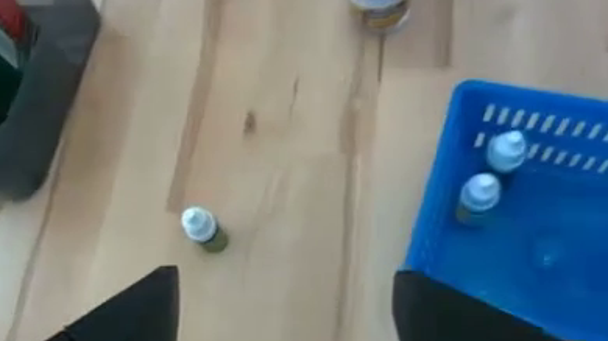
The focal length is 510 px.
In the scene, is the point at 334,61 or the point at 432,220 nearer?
the point at 432,220

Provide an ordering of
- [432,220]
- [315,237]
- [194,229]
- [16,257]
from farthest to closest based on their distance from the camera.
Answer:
[16,257] → [315,237] → [194,229] → [432,220]

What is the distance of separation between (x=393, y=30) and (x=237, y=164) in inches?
5.55

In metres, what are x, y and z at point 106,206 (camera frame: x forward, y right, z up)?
(0.338, -0.138, -0.025)

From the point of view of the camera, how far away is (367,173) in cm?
32.2

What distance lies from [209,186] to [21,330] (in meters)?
0.159

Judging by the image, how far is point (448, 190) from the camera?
28.6 cm

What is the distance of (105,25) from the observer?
0.403m

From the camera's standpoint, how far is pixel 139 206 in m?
0.334

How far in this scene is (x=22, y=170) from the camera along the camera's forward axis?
0.325 meters

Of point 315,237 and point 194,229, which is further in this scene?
point 315,237

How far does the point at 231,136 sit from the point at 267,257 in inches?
3.55

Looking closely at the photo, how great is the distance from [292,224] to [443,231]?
0.088 m

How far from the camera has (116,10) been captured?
1.341 ft

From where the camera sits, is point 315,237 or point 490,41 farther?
point 490,41

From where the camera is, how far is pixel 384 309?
0.288 m

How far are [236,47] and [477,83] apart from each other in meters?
0.180

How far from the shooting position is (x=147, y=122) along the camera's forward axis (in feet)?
1.181

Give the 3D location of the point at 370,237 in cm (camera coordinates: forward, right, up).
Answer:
(30.6, 3.8, -4.0)

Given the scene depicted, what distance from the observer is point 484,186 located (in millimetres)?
259

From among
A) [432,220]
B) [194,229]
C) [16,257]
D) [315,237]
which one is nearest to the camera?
[432,220]

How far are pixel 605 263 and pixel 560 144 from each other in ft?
0.221

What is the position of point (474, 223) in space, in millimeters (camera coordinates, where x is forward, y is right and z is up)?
(293, 94, -30)
